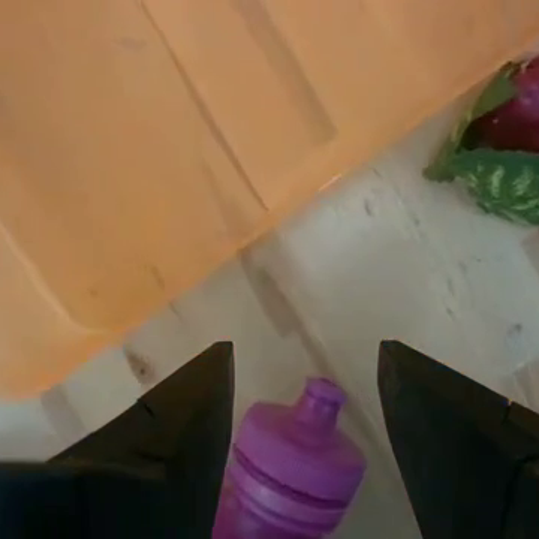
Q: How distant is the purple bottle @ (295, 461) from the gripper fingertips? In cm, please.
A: Around 6.4 centimeters to the purple bottle @ (295, 461).
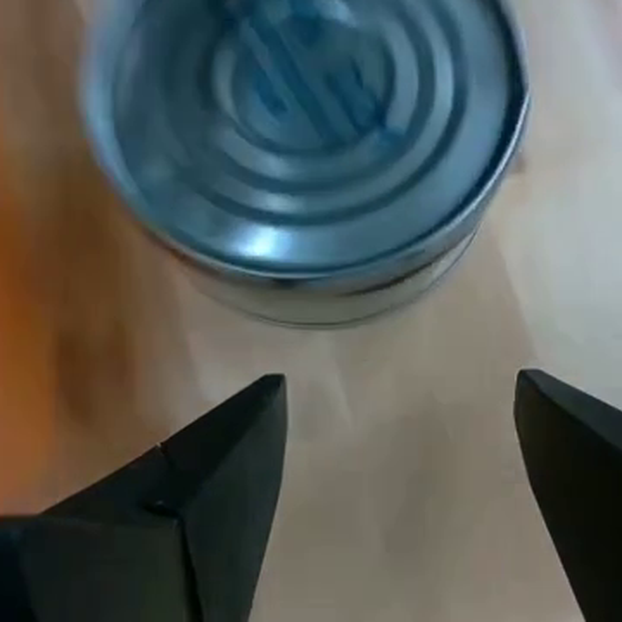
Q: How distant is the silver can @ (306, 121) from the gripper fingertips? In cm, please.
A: Around 5.9 centimeters to the silver can @ (306, 121).
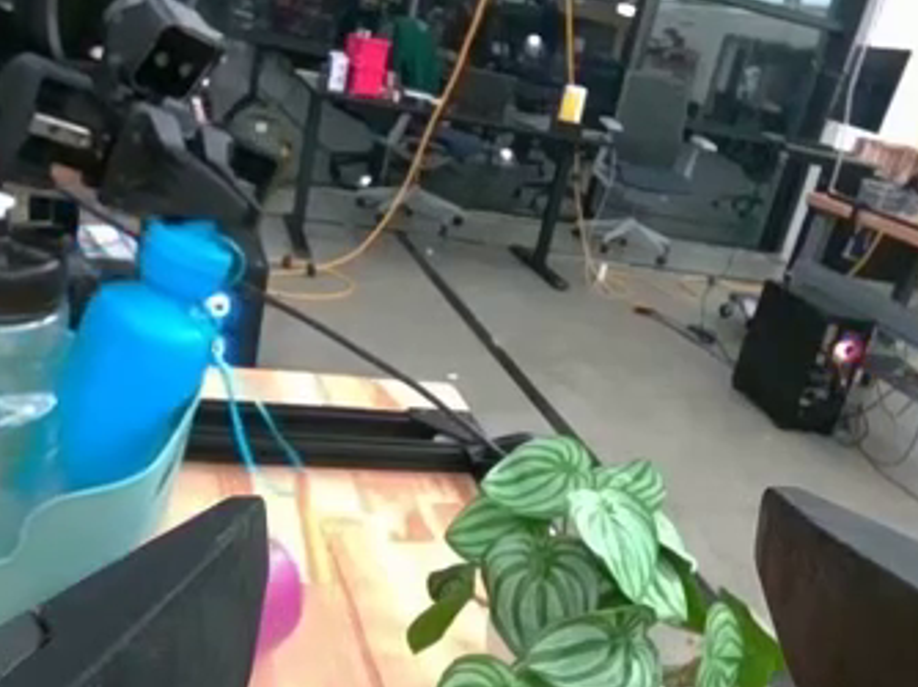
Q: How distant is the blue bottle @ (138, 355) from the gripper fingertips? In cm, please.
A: Around 40.2 centimeters to the blue bottle @ (138, 355).
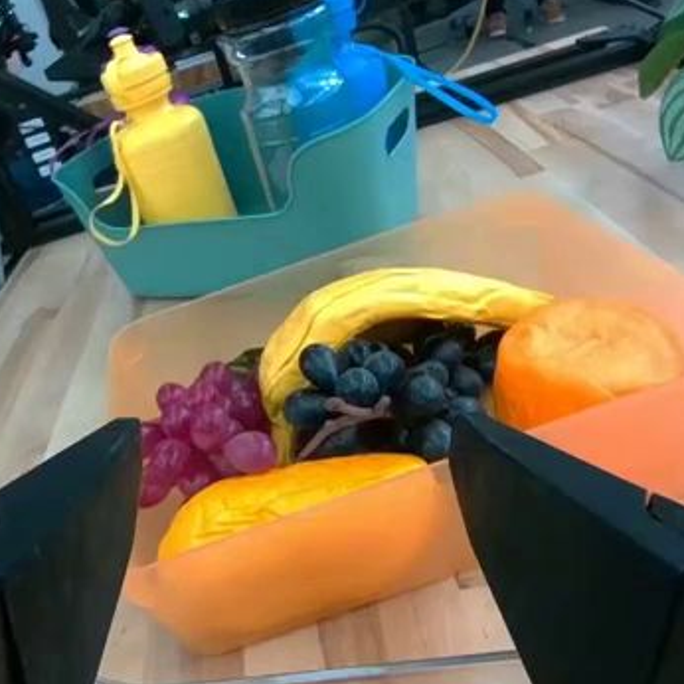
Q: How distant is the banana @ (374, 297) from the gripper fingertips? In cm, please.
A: Around 19.6 centimeters to the banana @ (374, 297).
